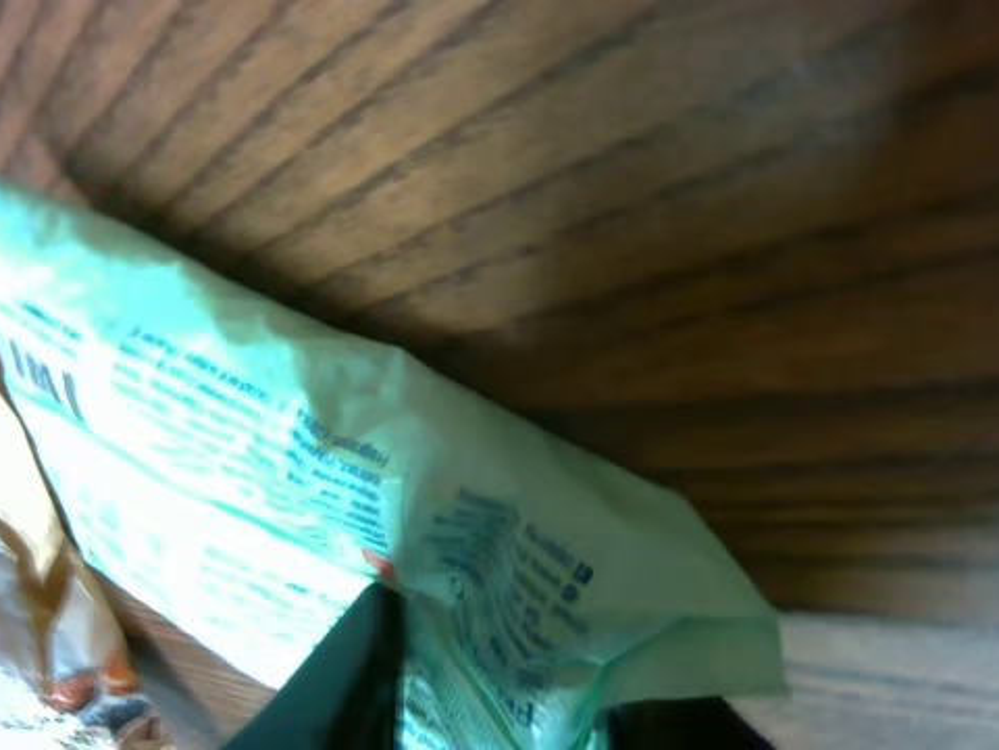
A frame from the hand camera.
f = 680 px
which way to nudge the arm for the green packet, left or right left
How far is the green packet displaced vertically from the end effector's aim, in the end effector frame? up by 24 mm
distance from camera to the green packet? about 87 mm
